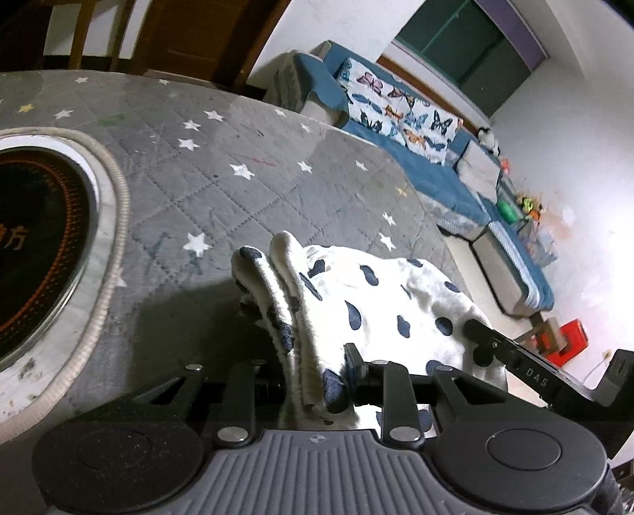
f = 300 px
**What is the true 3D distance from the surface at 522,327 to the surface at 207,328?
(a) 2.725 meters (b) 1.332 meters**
(a)

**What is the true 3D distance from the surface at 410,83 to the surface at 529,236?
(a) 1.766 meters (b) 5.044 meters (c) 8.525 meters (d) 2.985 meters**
(a)

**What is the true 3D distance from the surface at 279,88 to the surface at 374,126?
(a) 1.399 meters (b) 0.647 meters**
(b)

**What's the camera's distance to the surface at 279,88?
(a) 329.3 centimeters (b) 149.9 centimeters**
(b)

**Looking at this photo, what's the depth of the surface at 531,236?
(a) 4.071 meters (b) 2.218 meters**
(b)

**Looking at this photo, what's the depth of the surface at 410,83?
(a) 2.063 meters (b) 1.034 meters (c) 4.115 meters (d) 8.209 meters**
(a)

